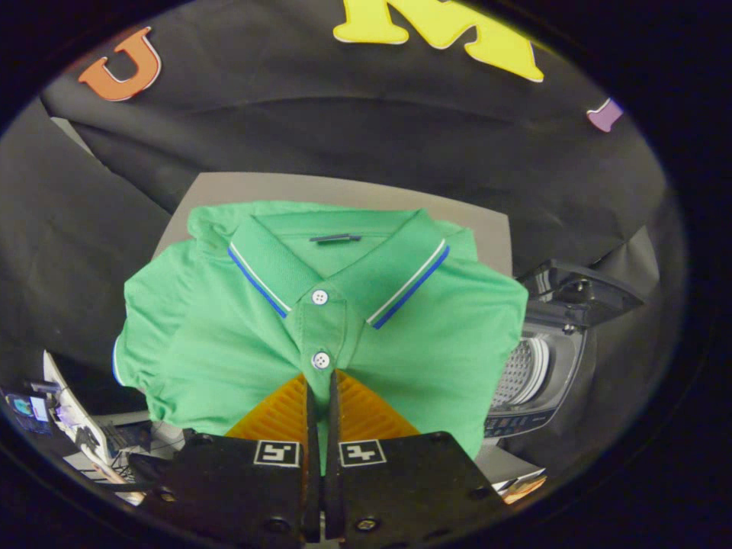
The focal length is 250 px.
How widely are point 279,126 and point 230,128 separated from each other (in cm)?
13.7

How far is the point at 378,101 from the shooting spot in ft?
1.239

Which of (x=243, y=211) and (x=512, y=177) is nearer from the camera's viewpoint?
(x=243, y=211)

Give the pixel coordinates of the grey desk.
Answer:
[257, 190]

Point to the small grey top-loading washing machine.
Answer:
(535, 367)

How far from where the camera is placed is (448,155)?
0.537m

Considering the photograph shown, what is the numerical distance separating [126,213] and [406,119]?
1.057 meters

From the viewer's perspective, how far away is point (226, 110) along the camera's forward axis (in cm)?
37.4

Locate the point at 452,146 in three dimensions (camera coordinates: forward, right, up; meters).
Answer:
(0.498, 0.229, 0.357)

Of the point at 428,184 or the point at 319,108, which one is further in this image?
the point at 428,184

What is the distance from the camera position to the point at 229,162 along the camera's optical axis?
61.0 centimetres

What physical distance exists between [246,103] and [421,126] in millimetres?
396

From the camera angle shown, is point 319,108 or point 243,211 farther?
point 319,108

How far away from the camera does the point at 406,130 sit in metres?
0.463

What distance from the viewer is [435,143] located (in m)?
0.500

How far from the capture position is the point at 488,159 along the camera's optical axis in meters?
0.520

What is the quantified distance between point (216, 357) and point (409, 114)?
0.569 metres

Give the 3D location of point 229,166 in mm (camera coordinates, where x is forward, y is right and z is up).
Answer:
(638, -427, 414)

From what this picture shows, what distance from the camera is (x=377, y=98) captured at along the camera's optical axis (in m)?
0.370
